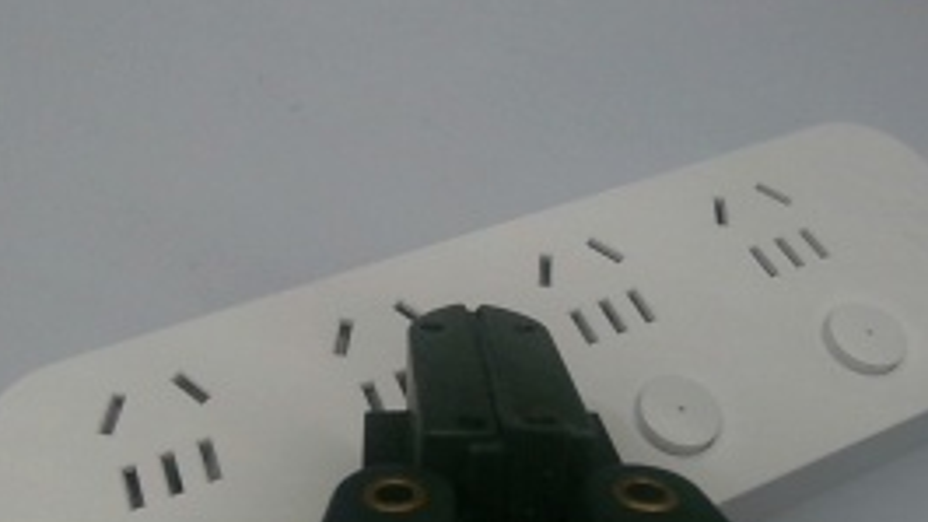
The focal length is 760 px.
Is the power strip's center x pixel coordinate less than the round button at (677, 415)'s?
yes
After rotating the image 180 degrees, is the round button at (677, 415) on the right or left of the power strip?
left
